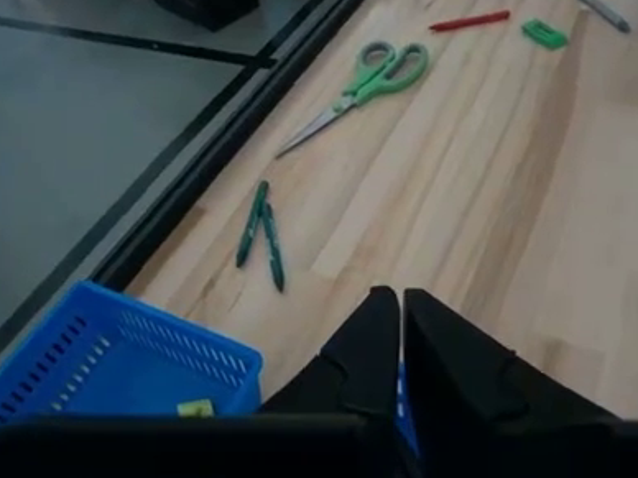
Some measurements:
Question: How much further from the lens than the surface at column 188, row 214 is the surface at column 84, row 242?
Answer: Around 125.6 cm deeper.

Question: Is the surface at column 40, row 35 farther from the camera than the surface at column 76, row 119, or is it the other way around?
Answer: The surface at column 40, row 35 is farther.

Question: At what distance from the camera does the surface at column 441, row 247 appear?
Answer: Looks like 38.9 cm.

Question: Seen from the camera, which is farther off, the surface at column 530, row 263 or the surface at column 346, row 46?
Answer: The surface at column 346, row 46 is farther.

